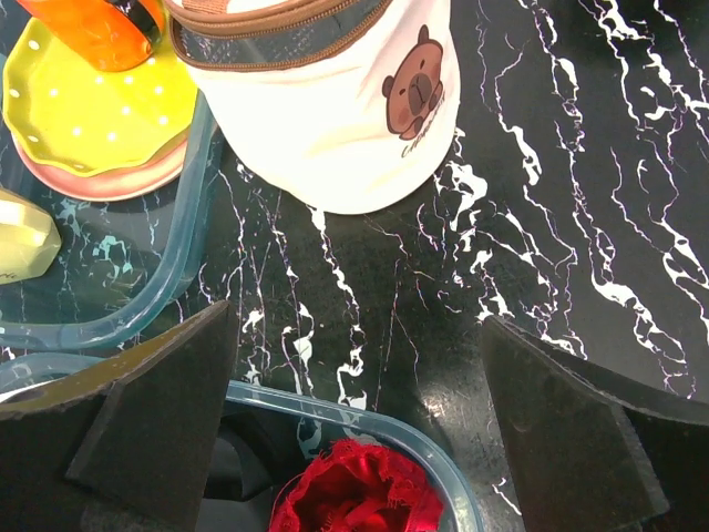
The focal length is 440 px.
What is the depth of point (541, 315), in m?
0.333
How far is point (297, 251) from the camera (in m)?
0.362
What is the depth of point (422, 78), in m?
0.260
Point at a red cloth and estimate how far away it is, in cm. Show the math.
Location: (355, 488)
Endpoints: (286, 484), (431, 484)
Span in pixels = 431 - 286 = 145 px
Actual span ≈ 8.8 cm
Distance from the camera = focal length * actual span / span in pixels = 440 * 8.8 / 145 = 26.7 cm
